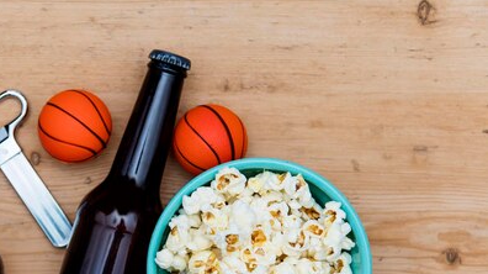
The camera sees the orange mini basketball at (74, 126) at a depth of 72.2 centimeters.
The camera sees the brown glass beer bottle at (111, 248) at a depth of 71.6 centimeters.
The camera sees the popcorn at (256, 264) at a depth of 68.9 centimeters.
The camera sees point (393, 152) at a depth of 76.6 centimeters.
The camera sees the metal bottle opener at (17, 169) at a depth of 76.3 centimeters.
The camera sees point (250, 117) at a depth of 76.4 centimeters.
